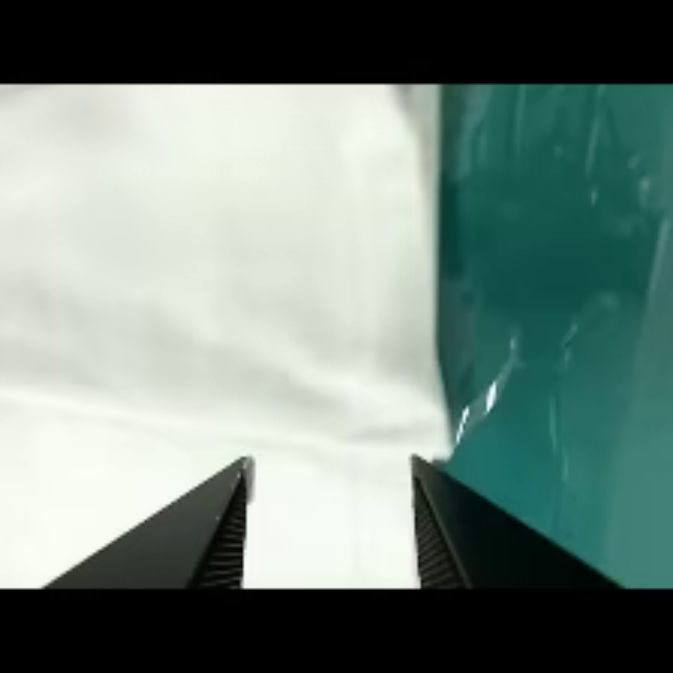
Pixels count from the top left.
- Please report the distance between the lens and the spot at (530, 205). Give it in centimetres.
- 18.0 centimetres.
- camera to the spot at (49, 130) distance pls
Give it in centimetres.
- 20.3 centimetres.
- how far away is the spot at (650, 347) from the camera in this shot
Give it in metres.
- 0.189 metres.
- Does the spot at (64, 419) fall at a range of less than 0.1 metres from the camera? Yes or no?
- No.
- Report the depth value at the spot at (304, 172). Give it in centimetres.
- 19.0 centimetres.
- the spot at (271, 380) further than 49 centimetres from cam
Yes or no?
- No.
